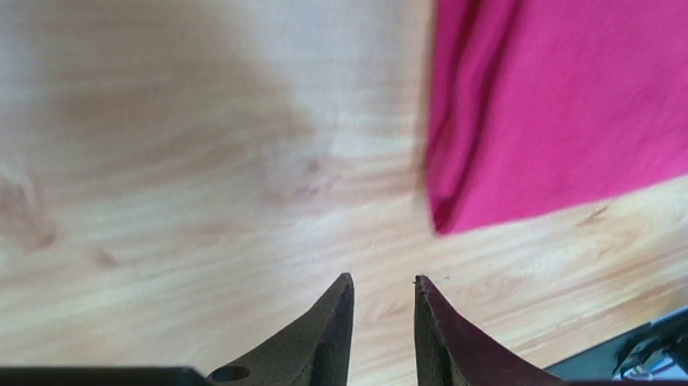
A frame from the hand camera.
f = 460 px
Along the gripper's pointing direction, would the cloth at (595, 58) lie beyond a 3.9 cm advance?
Yes.
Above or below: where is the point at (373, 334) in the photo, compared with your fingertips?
Below.
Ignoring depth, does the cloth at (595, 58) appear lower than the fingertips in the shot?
No.
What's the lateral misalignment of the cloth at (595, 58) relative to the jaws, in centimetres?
Right by 7.9 cm.
